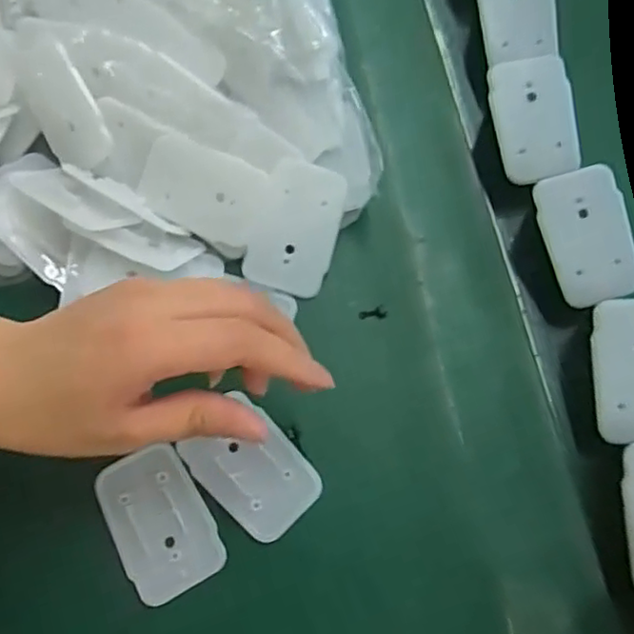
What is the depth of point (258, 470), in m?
0.310
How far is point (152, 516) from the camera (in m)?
0.306
